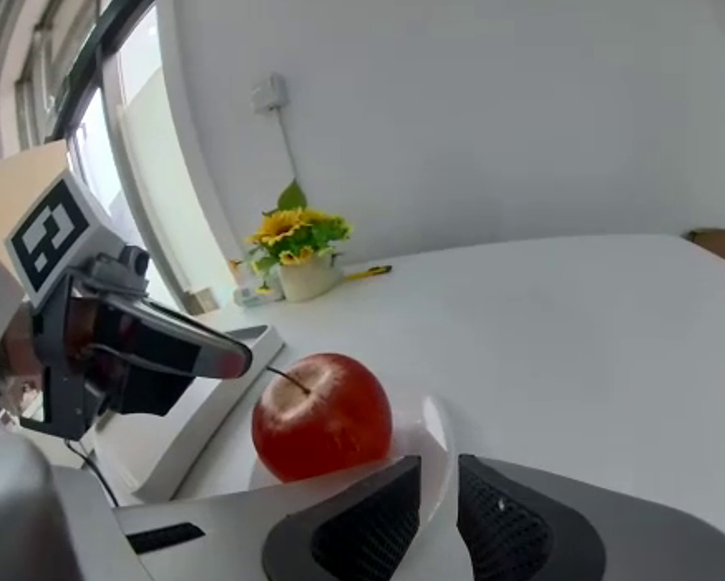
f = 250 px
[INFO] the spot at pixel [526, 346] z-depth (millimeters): 184
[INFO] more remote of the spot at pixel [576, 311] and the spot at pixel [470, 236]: spot at pixel [470, 236]
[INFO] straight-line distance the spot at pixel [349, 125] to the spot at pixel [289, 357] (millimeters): 561
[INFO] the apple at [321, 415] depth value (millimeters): 106
